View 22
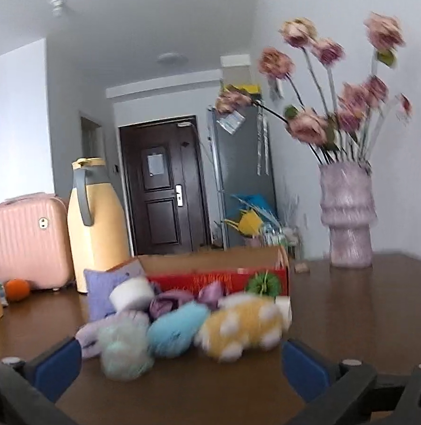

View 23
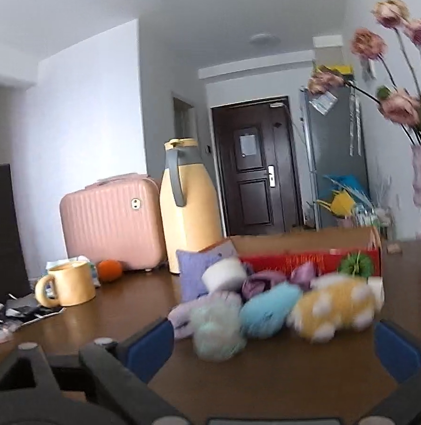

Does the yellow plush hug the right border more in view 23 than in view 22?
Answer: Yes.
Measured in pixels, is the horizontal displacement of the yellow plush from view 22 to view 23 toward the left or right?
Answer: Right.
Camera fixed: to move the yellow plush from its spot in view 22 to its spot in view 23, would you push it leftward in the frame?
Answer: No.
